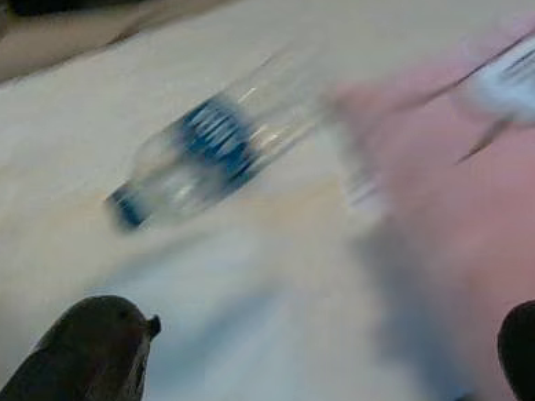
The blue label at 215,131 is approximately 46 mm in width.
